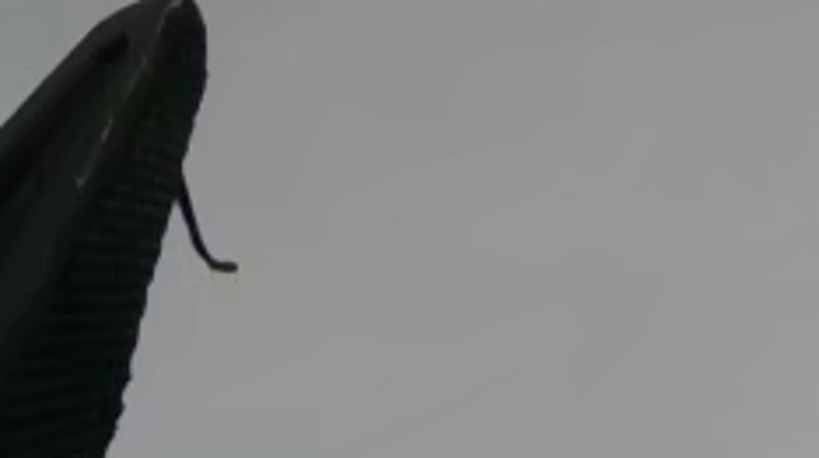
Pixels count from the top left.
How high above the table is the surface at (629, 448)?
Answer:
0.000 meters
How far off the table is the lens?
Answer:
0.246 meters
